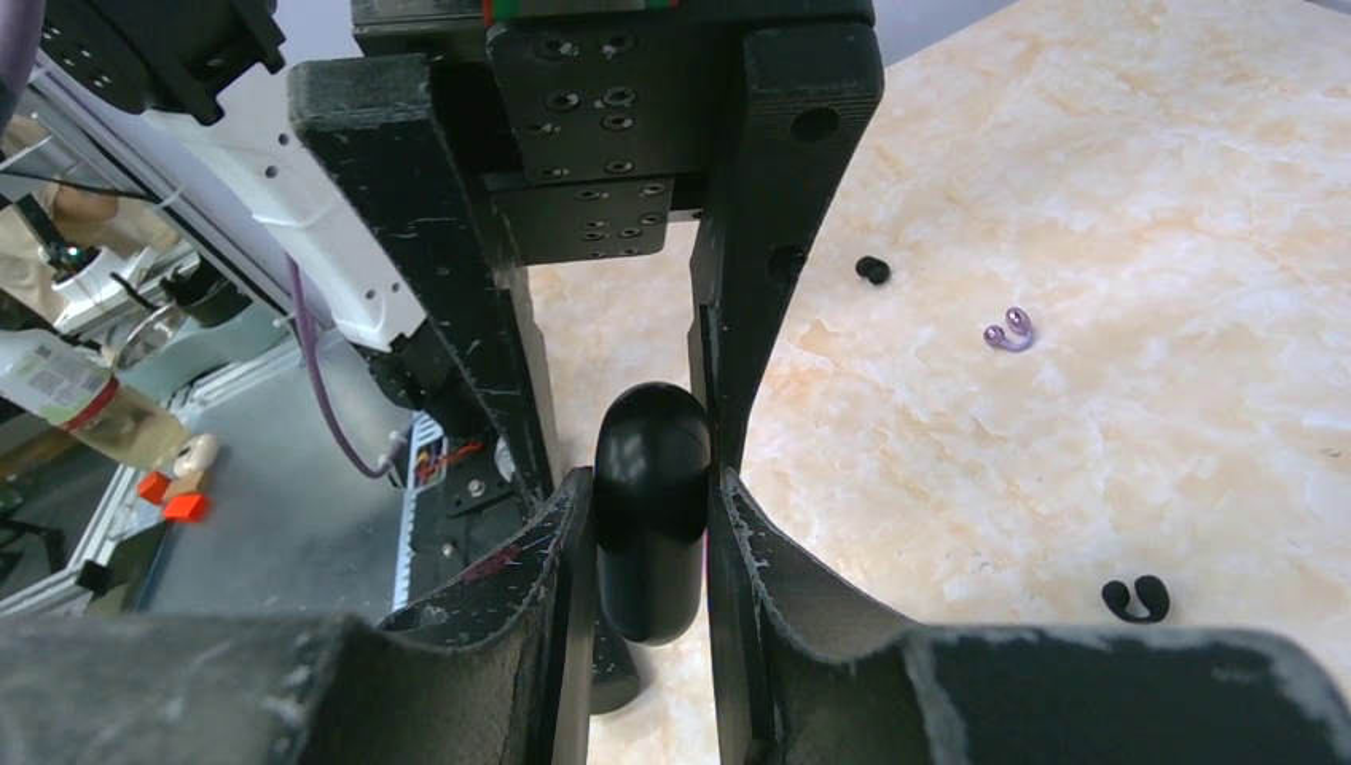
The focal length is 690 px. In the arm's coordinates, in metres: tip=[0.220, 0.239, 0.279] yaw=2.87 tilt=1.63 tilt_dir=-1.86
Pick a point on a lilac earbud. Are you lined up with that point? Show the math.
Lilac earbud: pixel (1015, 317)
Spot straight below the gripper: (657, 482)
Gap right in the picture ≈ 0.149 m
Gap up in the picture ≈ 0.258 m
Picture right, in the arm's axes = (cos(yaw), sin(yaw)) = (cos(2.87), sin(2.87)) = (-0.963, 0.268)
Picture up, in the arm's axes = (-sin(yaw), cos(yaw)) = (-0.268, -0.963)
Move = gap right * picture right + gap up * picture up = 0.149 * (-0.963, 0.268) + 0.258 * (-0.268, -0.963) = (-0.213, -0.209) m
Target = tip + move = (0.220, 0.239) + (-0.213, -0.209) = (0.007, 0.030) m
Distance to move = sqrt((-0.213)^2 + (-0.209)^2) = 0.298 m
Lined up (within 0.02 m)? 0.298 >= 0.02, so no
